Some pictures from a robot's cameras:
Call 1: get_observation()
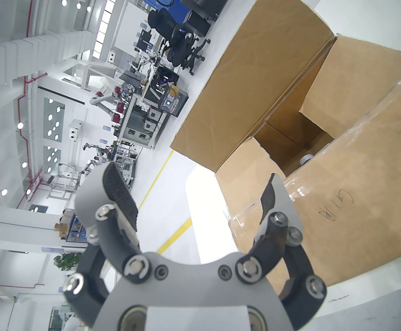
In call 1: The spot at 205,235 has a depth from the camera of 0.6 m.
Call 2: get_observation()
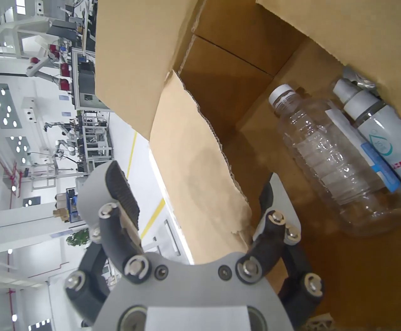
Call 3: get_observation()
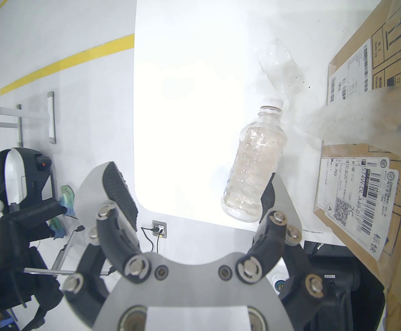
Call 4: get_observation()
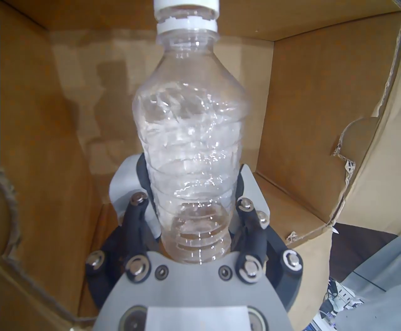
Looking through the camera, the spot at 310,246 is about 0.2 m away.
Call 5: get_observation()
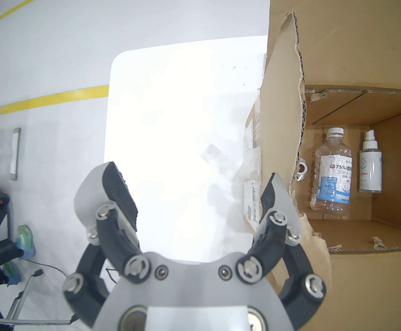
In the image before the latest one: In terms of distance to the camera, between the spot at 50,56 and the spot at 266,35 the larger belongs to the spot at 266,35.
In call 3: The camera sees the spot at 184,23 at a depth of 0.3 m.
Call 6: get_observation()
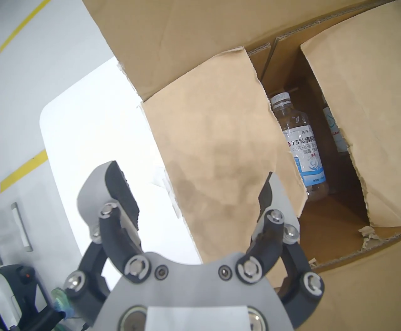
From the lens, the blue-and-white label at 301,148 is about 0.2 m away.
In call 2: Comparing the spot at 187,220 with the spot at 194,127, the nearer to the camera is the spot at 194,127.
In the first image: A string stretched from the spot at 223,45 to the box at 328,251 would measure 2.8 m.
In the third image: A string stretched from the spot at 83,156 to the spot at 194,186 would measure 1.3 m.
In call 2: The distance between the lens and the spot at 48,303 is 4.7 m.
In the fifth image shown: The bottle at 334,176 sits 0.3 m from the camera.
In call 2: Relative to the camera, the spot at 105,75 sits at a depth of 0.2 m.
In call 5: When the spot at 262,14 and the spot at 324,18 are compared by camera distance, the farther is the spot at 262,14.
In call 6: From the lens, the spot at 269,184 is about 0.1 m away.
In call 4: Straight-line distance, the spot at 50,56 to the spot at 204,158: 0.2 m.
